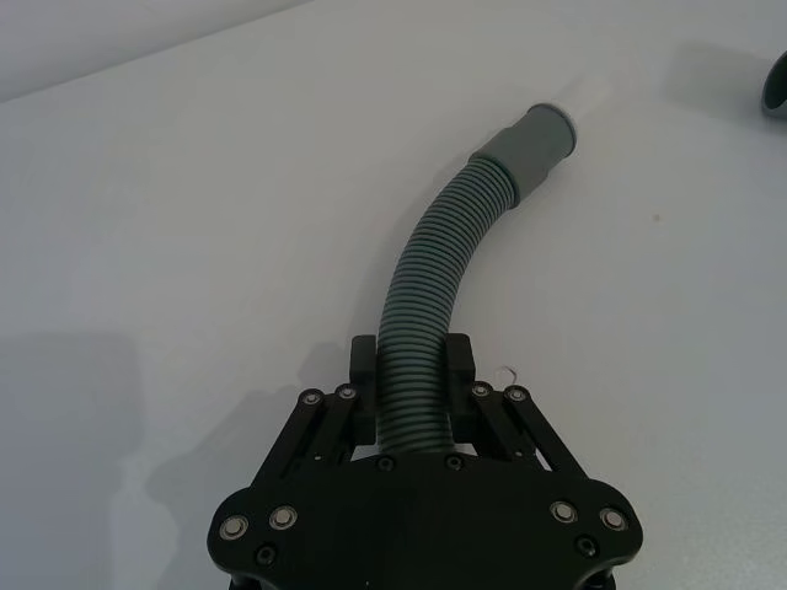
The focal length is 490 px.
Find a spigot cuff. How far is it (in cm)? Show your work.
Pixel: (535, 137)
Edges: (511, 126), (549, 171)
Size in pixels = √((549 - 511)² + (171 - 126)²) = 59 px
Real size ≈ 2.3 cm
Distance = focal length × real size / size in pixels = 490 × 2.3 / 59 = 19.1 cm
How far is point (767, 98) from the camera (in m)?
0.21
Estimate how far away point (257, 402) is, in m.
0.15
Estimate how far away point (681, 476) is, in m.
0.15
